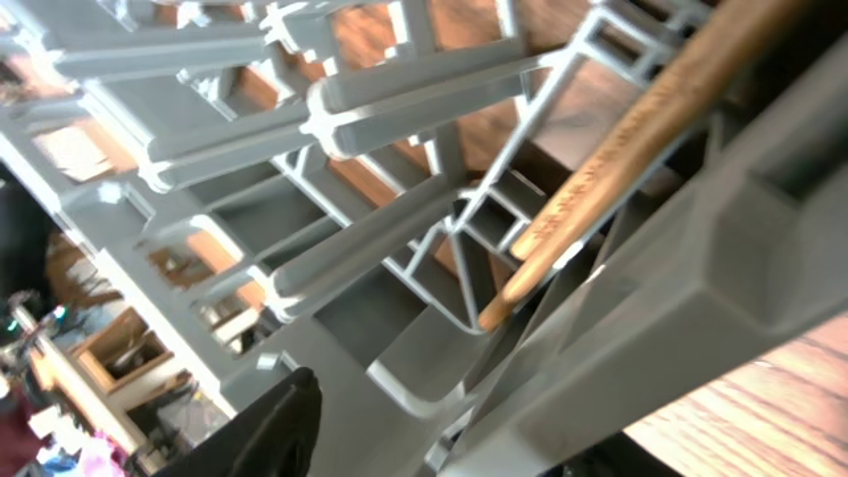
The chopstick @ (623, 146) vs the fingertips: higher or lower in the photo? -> higher
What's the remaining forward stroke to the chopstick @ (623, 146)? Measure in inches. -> about 1.6 inches
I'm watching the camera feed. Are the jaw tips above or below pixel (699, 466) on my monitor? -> above
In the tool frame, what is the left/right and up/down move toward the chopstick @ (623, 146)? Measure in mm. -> right: 52 millimeters; up: 45 millimeters
